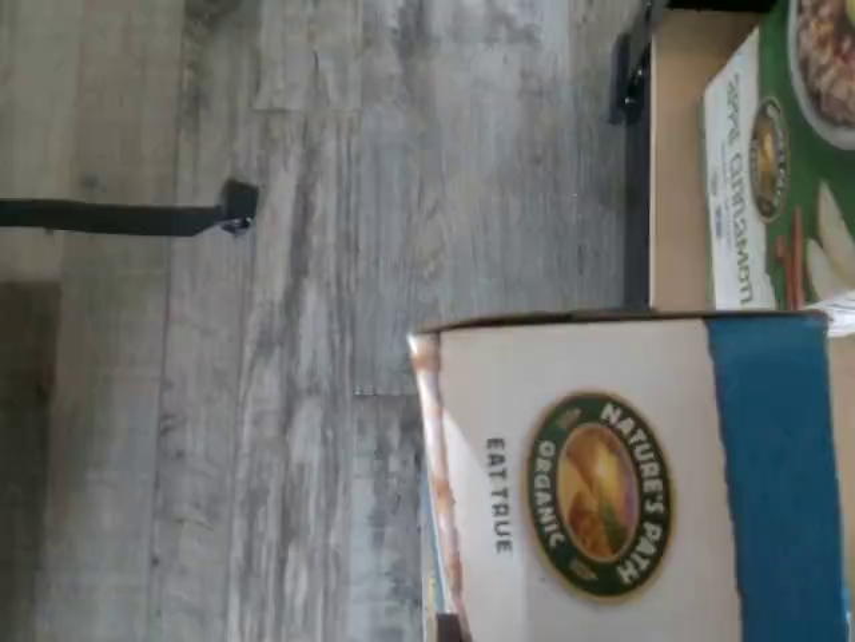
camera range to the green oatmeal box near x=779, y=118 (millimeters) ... 315
